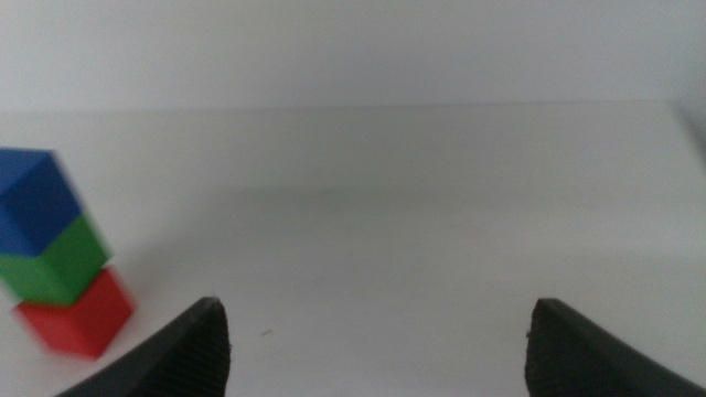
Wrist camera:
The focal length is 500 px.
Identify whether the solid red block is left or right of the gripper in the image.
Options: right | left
left
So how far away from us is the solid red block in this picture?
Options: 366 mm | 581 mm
366 mm
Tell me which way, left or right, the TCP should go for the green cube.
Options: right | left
left
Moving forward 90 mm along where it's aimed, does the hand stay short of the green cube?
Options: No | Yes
Yes
